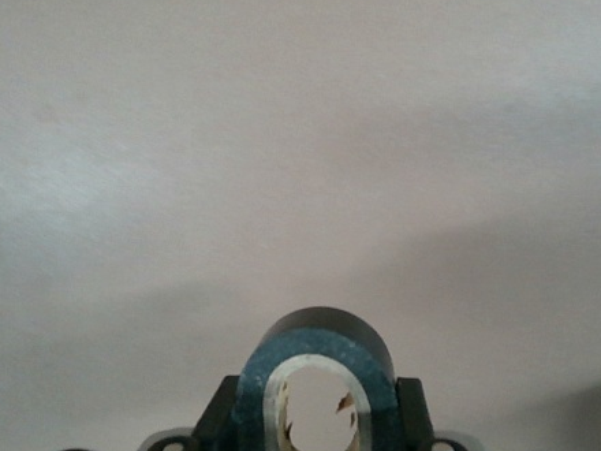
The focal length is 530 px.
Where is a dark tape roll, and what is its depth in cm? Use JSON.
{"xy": [316, 335], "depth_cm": 13.7}
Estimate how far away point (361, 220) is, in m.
0.280
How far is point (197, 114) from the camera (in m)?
0.267
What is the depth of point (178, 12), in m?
0.259
